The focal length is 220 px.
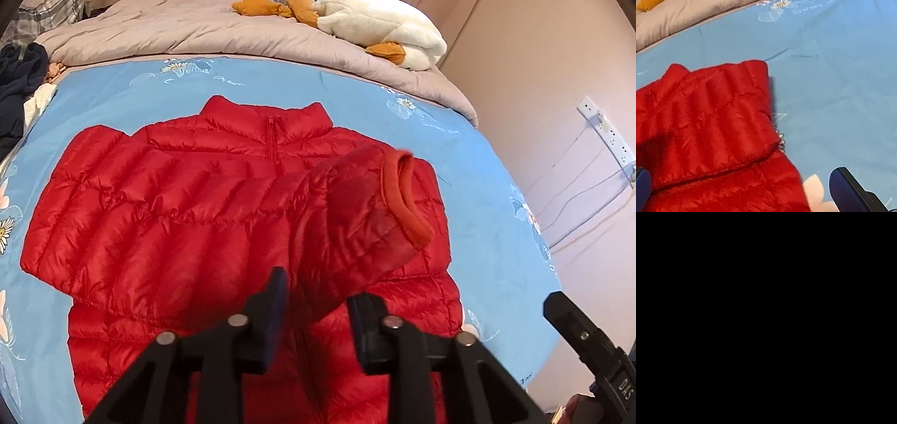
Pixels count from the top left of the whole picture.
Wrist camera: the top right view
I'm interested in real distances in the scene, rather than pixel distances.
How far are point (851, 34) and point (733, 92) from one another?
0.295m

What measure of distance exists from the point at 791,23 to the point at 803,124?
1.021 ft

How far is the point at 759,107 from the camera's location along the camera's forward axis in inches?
10.96

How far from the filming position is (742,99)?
286 millimetres

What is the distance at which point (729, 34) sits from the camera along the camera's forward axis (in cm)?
54.9

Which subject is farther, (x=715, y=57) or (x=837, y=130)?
(x=715, y=57)

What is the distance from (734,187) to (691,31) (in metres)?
0.536

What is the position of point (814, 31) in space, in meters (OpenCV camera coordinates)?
(0.110, -0.165, 0.462)

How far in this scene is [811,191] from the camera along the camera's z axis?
0.771 ft

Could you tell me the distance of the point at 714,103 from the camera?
0.301 meters

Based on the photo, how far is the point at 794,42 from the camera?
0.450 meters

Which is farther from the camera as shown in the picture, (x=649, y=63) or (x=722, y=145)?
(x=649, y=63)

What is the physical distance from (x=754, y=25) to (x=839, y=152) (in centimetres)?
41.6

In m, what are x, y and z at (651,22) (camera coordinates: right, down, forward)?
(-0.389, -0.291, 0.646)

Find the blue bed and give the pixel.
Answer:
[867, 83]

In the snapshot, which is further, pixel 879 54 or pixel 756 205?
pixel 879 54

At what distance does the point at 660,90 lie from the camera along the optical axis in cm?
39.7

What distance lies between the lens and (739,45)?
49.5 cm
